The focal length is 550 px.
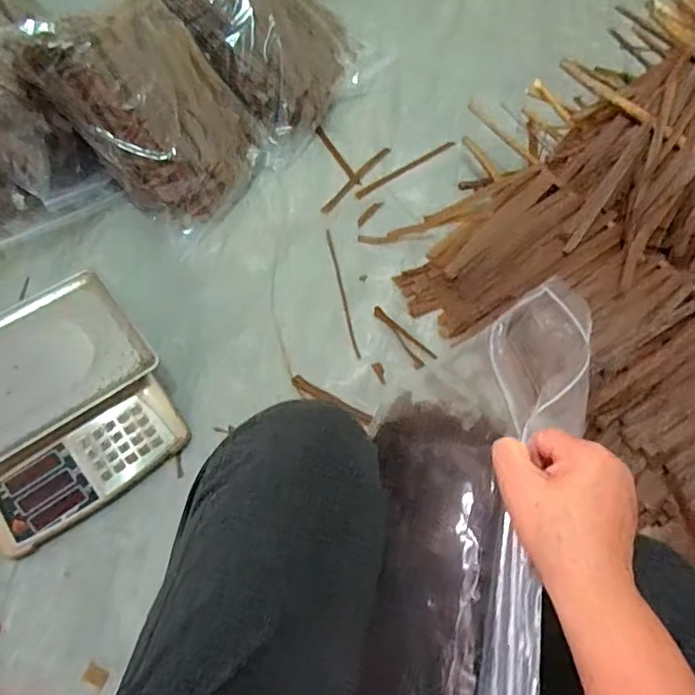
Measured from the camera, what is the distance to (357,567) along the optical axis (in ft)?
1.46

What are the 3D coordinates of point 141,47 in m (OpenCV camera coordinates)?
(-0.380, -0.553, 0.976)

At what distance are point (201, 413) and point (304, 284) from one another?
31.8cm

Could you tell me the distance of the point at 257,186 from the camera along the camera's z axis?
1182 mm

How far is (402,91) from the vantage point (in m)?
1.37

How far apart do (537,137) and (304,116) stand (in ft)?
1.69

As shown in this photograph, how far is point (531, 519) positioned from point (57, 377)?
749mm

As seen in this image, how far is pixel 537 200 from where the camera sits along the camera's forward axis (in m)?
1.10

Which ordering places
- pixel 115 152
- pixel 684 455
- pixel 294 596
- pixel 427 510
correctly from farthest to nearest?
pixel 115 152 → pixel 684 455 → pixel 427 510 → pixel 294 596

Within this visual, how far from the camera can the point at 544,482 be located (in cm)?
34.3

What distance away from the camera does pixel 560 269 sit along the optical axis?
3.333 feet

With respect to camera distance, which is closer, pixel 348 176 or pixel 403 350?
pixel 403 350

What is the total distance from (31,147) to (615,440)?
116.0 cm

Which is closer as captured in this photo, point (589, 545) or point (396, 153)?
point (589, 545)

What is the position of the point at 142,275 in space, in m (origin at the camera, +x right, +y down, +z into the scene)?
(-0.412, -0.146, 1.088)

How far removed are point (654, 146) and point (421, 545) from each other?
0.90m

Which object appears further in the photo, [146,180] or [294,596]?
[146,180]

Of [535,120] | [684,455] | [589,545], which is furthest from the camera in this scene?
[535,120]

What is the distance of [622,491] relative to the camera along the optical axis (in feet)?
1.11

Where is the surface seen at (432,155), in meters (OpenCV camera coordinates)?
(0.195, -0.446, 1.256)

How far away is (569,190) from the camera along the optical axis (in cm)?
107.4

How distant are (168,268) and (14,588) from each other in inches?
23.59

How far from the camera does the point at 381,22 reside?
160.6 centimetres
